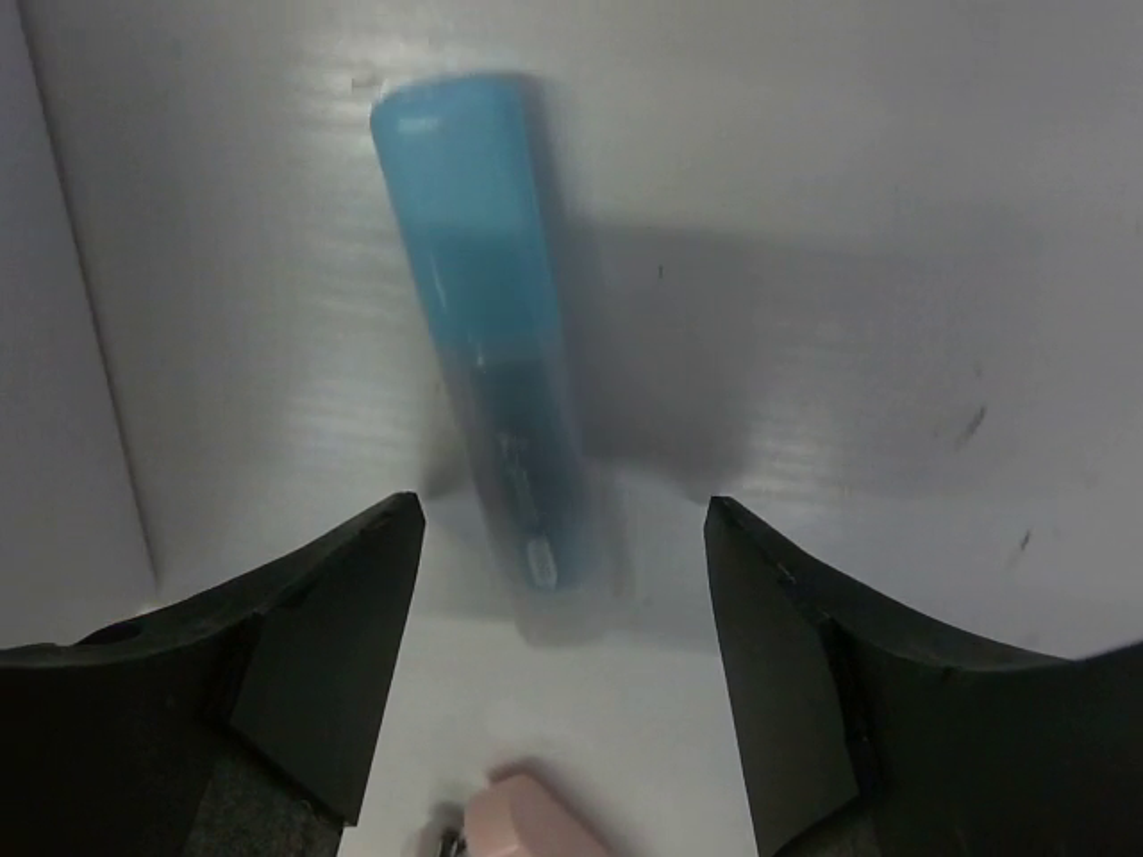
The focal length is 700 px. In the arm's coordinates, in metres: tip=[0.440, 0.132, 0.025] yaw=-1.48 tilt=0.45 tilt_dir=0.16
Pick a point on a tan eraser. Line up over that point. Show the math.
Tan eraser: pixel (513, 820)
Where the gripper would land: (559, 513)
Gap right in the image ≈ -0.013 m
Gap up in the image ≈ -0.090 m
Image right, in the arm's axes = (cos(yaw), sin(yaw)) = (cos(-1.48), sin(-1.48)) = (0.091, -0.996)
Image up, in the arm's axes = (-sin(yaw), cos(yaw)) = (0.996, 0.091)
Move = gap right · image right + gap up · image up = -0.013 · (0.091, -0.996) + (-0.090) · (0.996, 0.091) = (-0.091, 0.005) m
New position = tip + move = (0.440, 0.132) + (-0.091, 0.005) = (0.349, 0.137) m
Distance to move = √((-0.091)² + 0.005²) = 0.091 m
Lined up before moving (within 0.02 m)? 0.091 ≥ 0.02, so no
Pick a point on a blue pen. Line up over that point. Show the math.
Blue pen: pixel (450, 138)
Where the gripper would land: (559, 513)
Gap right in the image ≈ -0.013 m
Gap up in the image ≈ 0.075 m
Image right, in the arm's axes = (cos(yaw), sin(yaw)) = (cos(-1.48), sin(-1.48)) = (0.091, -0.996)
Image up, in the arm's axes = (-sin(yaw), cos(yaw)) = (0.996, 0.091)
Move = gap right · image right + gap up · image up = -0.013 · (0.091, -0.996) + 0.075 · (0.996, 0.091) = (0.074, 0.020) m
New position = tip + move = (0.440, 0.132) + (0.074, 0.020) = (0.514, 0.152) m
Distance to move = √(0.074² + 0.020²) = 0.077 m
Lined up before moving (within 0.02 m)? 0.077 ≥ 0.02, so no
